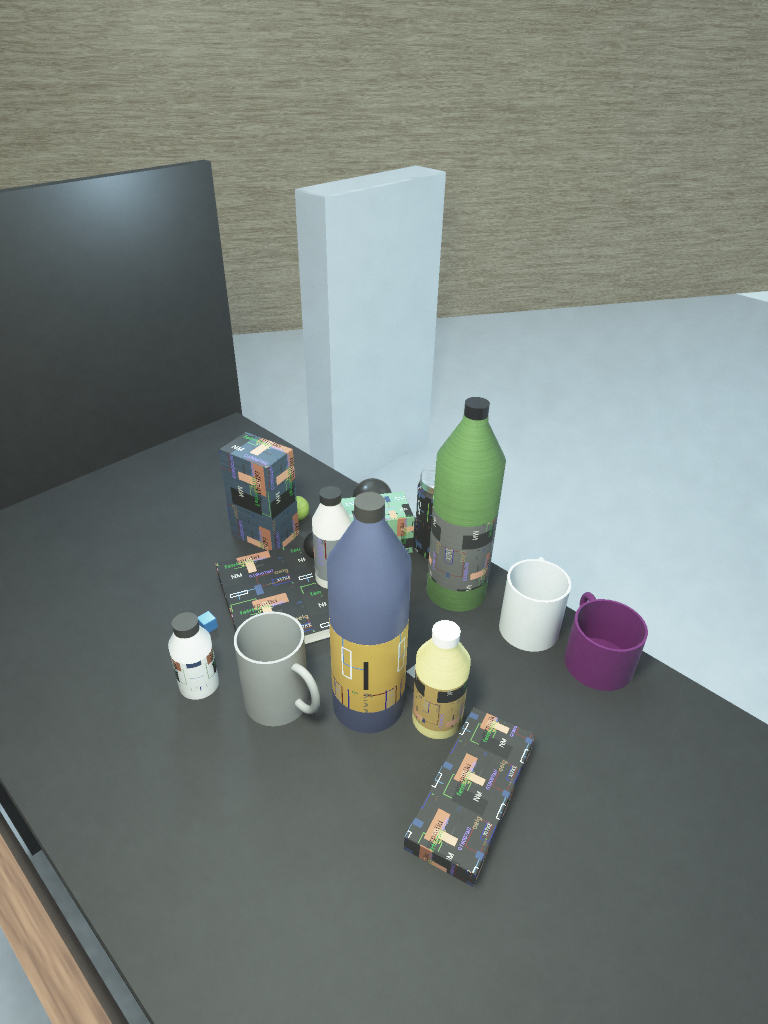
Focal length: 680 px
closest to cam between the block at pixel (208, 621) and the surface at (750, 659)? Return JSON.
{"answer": "block at pixel (208, 621)"}
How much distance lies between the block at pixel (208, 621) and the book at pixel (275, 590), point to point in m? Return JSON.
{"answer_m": 0.103}
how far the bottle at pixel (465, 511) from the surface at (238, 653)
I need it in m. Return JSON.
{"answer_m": 0.327}
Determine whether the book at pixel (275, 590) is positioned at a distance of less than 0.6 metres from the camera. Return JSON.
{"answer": false}
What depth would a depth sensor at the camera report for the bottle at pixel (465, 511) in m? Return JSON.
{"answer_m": 0.860}
